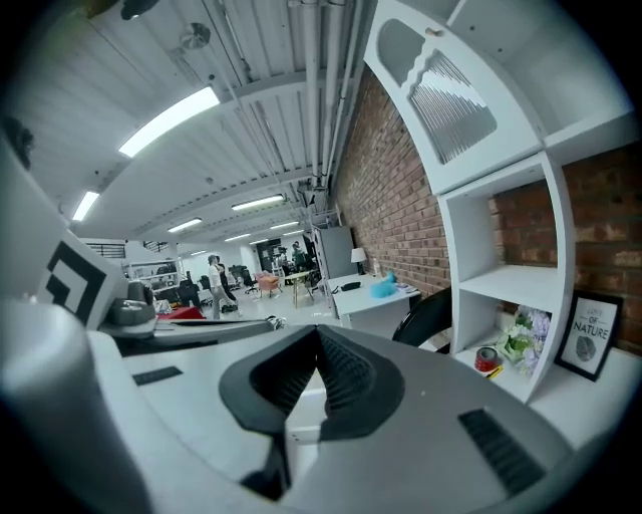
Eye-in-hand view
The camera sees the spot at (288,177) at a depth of 2.86 meters.
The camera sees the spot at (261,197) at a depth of 3.38 meters.
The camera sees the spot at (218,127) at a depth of 1.33 meters.
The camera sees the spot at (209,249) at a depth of 3.80 meters.
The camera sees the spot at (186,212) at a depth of 2.80 meters.
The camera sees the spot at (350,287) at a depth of 1.44 meters.
